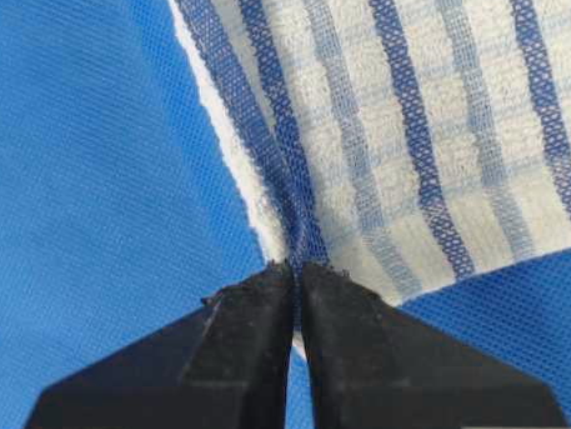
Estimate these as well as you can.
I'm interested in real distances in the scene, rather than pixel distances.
Measured point to point, pixel (116,252) and pixel (16,3) are 65 mm apart.
The camera depth at pixel (324,353) is 109 mm.
From the viewpoint of this photo, pixel (86,110) is 199 mm away.
The image puts pixel (429,183) at a depth of 173 mm.
In the comparison between pixel (16,3) and pixel (436,340), the closer to the camera is pixel (436,340).
Measured point to point, pixel (86,110) and pixel (324,353) are 113 mm apart.
Pixel (190,206) is at a depth of 195 mm.
